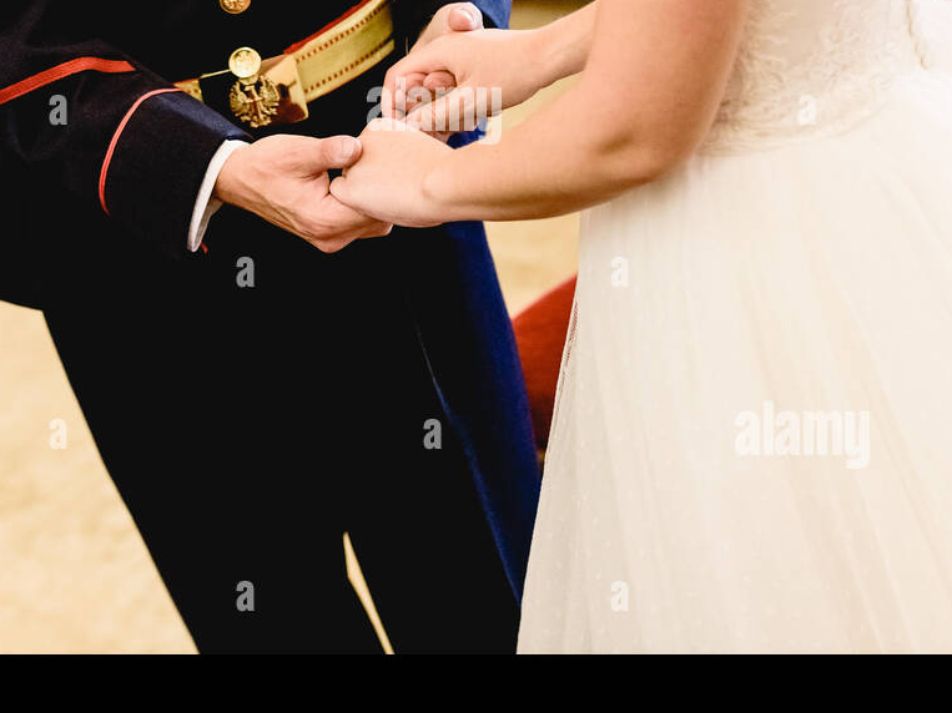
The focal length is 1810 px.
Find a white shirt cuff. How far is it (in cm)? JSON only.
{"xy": [208, 195], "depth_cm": 129.2}
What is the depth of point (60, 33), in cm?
132.8
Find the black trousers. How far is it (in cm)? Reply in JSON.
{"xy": [286, 446], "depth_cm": 143.5}
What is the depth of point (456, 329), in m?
1.45
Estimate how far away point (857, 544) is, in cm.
113.2
